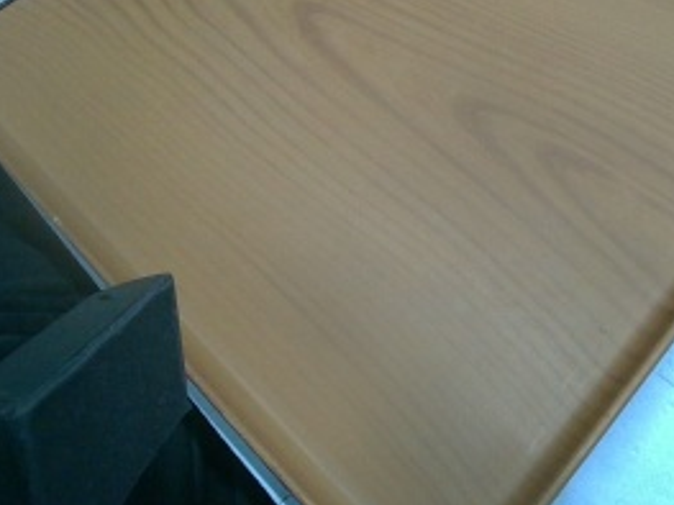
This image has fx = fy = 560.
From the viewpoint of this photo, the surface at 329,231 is 0.21 m away.
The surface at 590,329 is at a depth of 0.17 m.
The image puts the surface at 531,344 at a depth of 0.17 m.
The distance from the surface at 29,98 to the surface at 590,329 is 0.26 m.
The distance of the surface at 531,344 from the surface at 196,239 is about 0.13 m.
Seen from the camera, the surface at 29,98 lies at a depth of 0.28 m.
